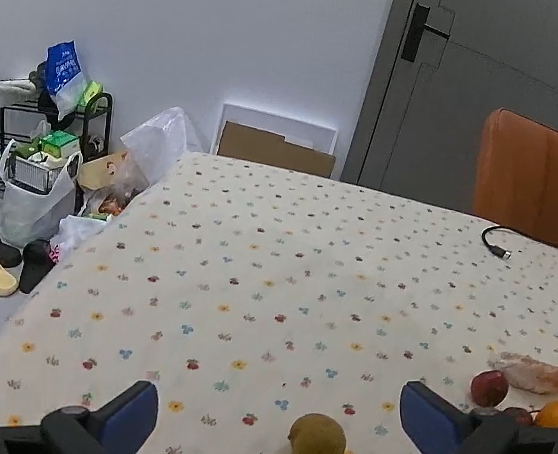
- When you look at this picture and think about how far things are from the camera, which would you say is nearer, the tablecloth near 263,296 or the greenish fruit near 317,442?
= greenish fruit
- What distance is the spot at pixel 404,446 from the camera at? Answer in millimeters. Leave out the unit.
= 213
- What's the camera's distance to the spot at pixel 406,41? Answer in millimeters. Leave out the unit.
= 1552
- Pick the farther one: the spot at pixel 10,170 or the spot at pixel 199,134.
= spot at pixel 199,134
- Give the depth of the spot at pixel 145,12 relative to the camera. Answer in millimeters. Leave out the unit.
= 1598
